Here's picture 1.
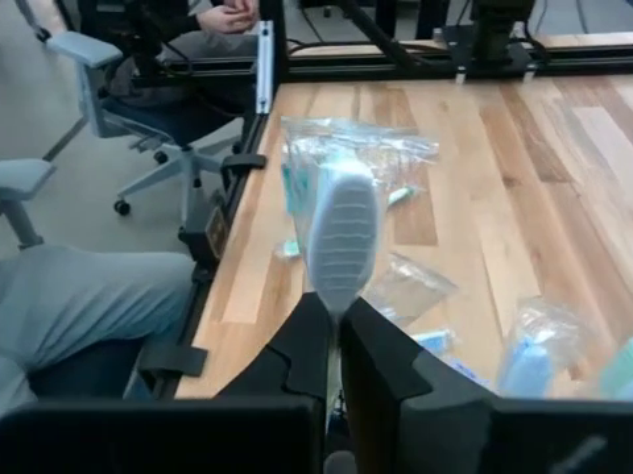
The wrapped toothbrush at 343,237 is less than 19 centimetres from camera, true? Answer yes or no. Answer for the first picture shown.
yes
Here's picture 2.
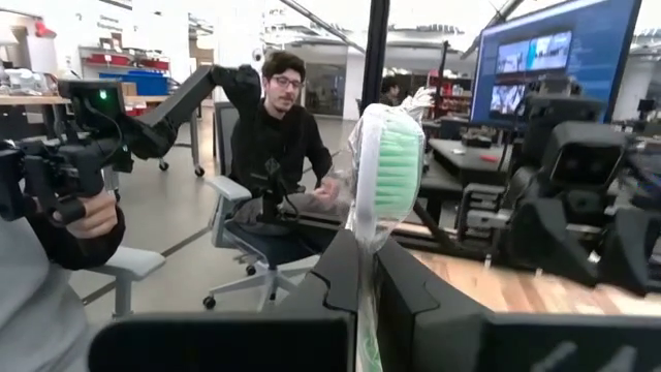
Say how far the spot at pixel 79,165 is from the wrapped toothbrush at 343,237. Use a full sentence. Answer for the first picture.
Measured point to point, the spot at pixel 79,165 and the wrapped toothbrush at 343,237 are 251.6 centimetres apart.
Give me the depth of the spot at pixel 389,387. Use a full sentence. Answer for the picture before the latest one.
Relative to the camera, the spot at pixel 389,387 sits at a depth of 6.2 centimetres.
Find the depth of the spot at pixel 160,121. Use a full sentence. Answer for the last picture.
Relative to the camera, the spot at pixel 160,121 sits at a depth of 56.9 centimetres.
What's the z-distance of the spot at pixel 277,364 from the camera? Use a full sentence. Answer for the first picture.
The photo places the spot at pixel 277,364 at a depth of 6.8 centimetres.
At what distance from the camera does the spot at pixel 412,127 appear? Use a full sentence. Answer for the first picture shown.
The camera sees the spot at pixel 412,127 at a depth of 64.1 centimetres.
